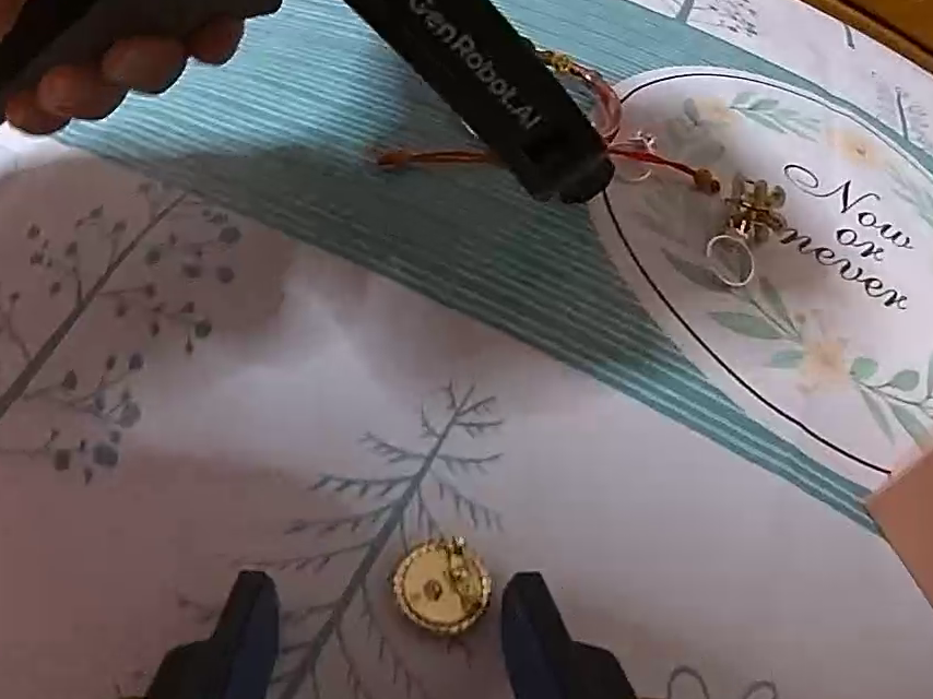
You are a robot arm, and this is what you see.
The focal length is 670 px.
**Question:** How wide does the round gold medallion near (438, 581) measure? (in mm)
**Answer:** 19

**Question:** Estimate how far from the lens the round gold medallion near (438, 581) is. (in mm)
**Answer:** 130

